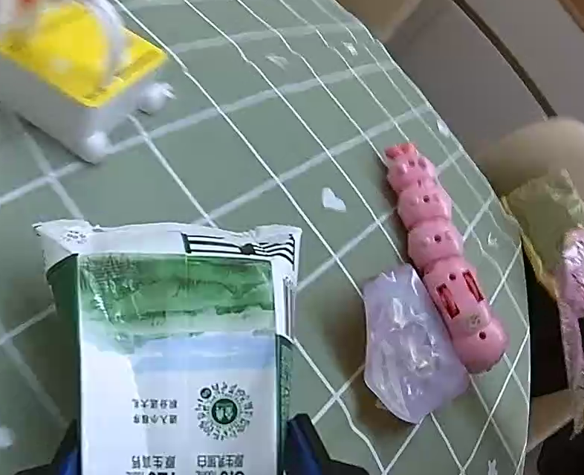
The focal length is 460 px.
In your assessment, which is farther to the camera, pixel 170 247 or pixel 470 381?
pixel 470 381

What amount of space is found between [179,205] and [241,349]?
9.4 centimetres

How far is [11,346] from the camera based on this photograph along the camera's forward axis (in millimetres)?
128

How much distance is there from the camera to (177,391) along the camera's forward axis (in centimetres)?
10.8

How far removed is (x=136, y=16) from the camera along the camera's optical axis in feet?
0.787

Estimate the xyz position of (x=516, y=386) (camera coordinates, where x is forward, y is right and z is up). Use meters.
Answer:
(0.296, 0.171, -0.099)

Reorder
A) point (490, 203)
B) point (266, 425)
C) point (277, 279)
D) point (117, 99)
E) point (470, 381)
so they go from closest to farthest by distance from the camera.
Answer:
point (266, 425)
point (277, 279)
point (117, 99)
point (470, 381)
point (490, 203)

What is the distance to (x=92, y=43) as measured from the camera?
170 mm

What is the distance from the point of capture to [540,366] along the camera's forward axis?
388mm

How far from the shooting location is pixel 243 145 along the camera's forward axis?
233mm

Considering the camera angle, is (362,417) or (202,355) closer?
(202,355)

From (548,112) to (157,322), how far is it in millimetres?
1025

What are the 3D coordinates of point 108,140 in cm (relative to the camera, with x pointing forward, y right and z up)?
(18.5, -7.7, 4.5)

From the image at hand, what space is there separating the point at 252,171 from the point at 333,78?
13.5 centimetres

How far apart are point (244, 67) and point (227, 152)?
0.251 feet

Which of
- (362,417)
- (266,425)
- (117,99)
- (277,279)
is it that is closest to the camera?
(266,425)

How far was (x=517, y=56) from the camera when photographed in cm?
85.7

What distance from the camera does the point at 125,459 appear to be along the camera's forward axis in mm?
97

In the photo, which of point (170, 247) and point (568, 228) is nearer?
point (170, 247)

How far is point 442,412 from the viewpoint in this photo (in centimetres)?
23.7

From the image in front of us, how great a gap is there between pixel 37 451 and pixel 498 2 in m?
1.067

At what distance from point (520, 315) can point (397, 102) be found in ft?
0.637

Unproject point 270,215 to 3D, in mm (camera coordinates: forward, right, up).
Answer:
(221, -10, 10)
